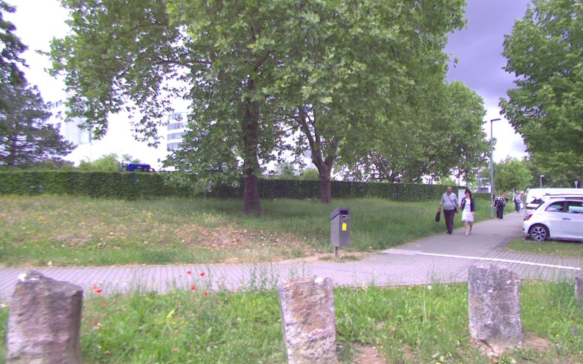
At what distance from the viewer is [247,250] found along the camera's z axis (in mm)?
9913

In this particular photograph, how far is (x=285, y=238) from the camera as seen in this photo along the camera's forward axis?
11.8 m

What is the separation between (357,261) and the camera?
915 centimetres

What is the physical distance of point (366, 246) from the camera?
11260mm

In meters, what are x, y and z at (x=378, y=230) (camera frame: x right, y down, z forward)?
(2.96, 1.58, 14.40)

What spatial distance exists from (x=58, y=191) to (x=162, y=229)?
14.0 m

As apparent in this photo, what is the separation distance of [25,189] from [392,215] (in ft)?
58.8

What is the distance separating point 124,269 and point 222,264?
71.4 inches

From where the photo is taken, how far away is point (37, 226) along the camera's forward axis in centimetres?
1003

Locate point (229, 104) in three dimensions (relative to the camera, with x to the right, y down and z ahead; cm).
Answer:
(-201, -244, 1418)

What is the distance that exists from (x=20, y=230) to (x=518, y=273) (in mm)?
10382

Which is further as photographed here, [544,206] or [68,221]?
[544,206]

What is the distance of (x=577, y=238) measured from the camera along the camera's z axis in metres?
14.9

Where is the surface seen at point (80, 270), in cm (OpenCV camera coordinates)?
(-360, 147, 737)

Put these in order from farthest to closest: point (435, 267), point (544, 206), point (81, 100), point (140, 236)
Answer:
point (81, 100)
point (544, 206)
point (140, 236)
point (435, 267)

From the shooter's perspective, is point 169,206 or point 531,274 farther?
point 169,206

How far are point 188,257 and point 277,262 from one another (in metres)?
1.84

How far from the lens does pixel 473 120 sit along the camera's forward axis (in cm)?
3596

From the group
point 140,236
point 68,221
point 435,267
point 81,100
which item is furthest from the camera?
point 81,100

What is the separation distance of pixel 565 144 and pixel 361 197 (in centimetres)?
1960

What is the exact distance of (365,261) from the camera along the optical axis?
9199 millimetres

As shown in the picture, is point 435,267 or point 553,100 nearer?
point 435,267

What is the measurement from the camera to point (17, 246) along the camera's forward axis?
8.76m
